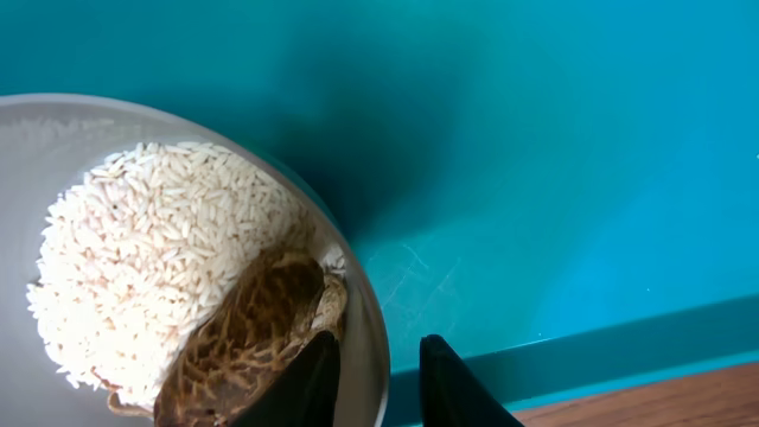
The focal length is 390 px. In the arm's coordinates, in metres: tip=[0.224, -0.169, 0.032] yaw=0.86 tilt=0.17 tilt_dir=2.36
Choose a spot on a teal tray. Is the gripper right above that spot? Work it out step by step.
Teal tray: at (517, 135)
Where the gripper would land: (377, 285)
Error right in the image: about 0.042 m
Error up in the image: about 0.049 m
Image right, in the arm's axes = (cos(yaw), sin(yaw)) = (cos(0.86), sin(0.86)) = (0.652, 0.758)
Image up, in the arm's axes = (-sin(yaw), cos(yaw)) = (-0.758, 0.652)
Move = error right * image right + error up * image up = 0.042 * (0.652, 0.758) + 0.049 * (-0.758, 0.652) = (-0.010, 0.064) m
Target = tip + move = (0.224, -0.169) + (-0.010, 0.064) = (0.214, -0.105) m
Distance to move = sqrt((-0.010)^2 + 0.064^2) = 0.065 m
Lined up (within 0.02 m)? 0.065 >= 0.02, so no
